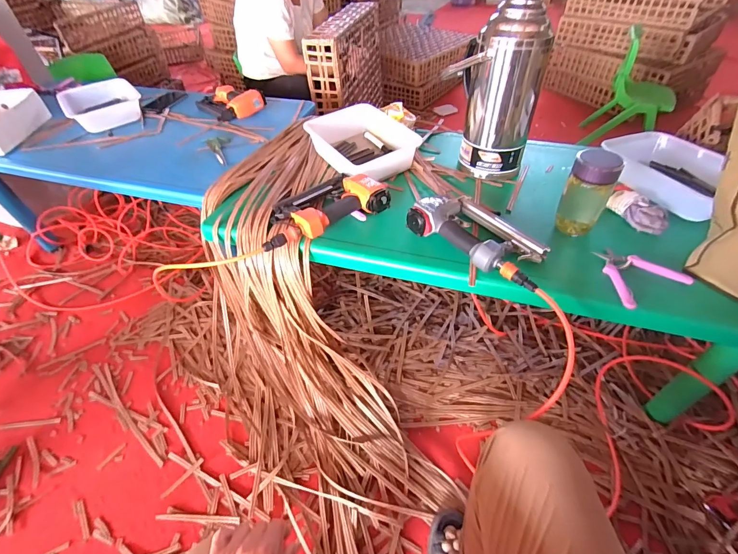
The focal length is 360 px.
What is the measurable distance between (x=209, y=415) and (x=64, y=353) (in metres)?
0.581

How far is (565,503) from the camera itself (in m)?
0.453

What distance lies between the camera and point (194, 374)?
110.5cm

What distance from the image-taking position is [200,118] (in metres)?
1.208

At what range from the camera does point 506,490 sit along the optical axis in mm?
500

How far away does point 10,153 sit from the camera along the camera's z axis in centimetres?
106.1

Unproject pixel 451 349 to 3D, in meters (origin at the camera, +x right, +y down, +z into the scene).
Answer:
(0.246, 0.213, 1.085)

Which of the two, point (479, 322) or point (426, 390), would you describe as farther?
point (479, 322)

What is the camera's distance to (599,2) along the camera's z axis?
2.003 meters

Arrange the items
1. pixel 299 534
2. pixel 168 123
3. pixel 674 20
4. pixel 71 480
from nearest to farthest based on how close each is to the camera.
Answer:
pixel 299 534 < pixel 71 480 < pixel 168 123 < pixel 674 20

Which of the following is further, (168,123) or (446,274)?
(168,123)

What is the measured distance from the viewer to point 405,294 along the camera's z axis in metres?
1.285

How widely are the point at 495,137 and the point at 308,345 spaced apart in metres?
0.660

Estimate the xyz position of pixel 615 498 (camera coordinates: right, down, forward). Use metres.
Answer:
(0.587, 0.524, 0.871)

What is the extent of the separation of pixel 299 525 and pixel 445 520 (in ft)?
1.073

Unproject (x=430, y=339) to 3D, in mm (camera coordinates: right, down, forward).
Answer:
(192, 190, 1125)

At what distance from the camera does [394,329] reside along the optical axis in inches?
45.23

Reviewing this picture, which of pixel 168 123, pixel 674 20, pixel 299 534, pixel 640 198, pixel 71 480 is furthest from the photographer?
pixel 674 20

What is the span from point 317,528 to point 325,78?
4.780 feet

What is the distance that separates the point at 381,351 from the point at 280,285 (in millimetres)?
448

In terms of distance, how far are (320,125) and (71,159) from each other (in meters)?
0.758

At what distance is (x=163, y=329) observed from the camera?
4.001ft
